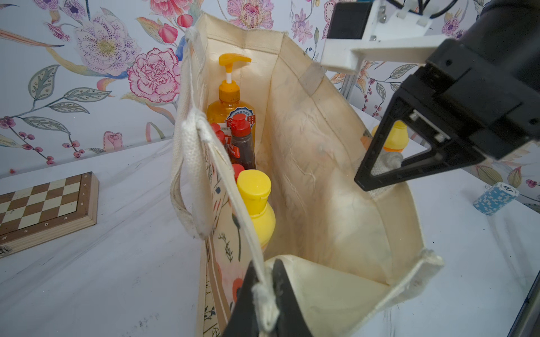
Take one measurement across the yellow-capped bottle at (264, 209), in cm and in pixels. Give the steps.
Physical size ≈ 5.6 cm
Edges: (248, 169), (273, 232)
Size in the image = √((273 - 248)² + (232 - 169)²) = 68 px
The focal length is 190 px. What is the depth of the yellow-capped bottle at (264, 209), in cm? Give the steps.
Depth = focal length × physical size / size in the image = 190 × 5.6 / 68 = 15.6 cm
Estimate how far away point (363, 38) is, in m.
0.141
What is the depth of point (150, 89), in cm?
51.4
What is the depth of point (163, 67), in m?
0.501
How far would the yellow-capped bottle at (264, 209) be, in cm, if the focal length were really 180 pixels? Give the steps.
Depth = focal length × physical size / size in the image = 180 × 5.6 / 68 = 14.8 cm
